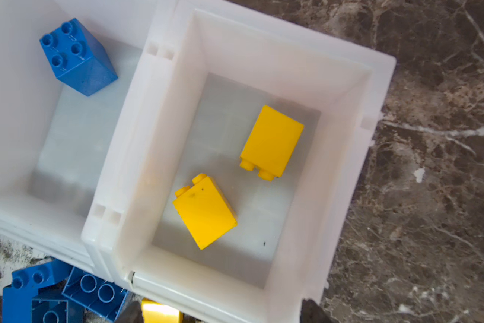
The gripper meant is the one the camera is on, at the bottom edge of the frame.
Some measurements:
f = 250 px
1. Please state the horizontal and vertical adjustment that aligns the gripper's axis with the blue lego. In inches, please.
Left: 3.9 inches and up: 2.9 inches.
2. If the end effector travels 2.5 inches straight along where it's pointed, does it stop short of the blue lego? Yes or no?
Yes.
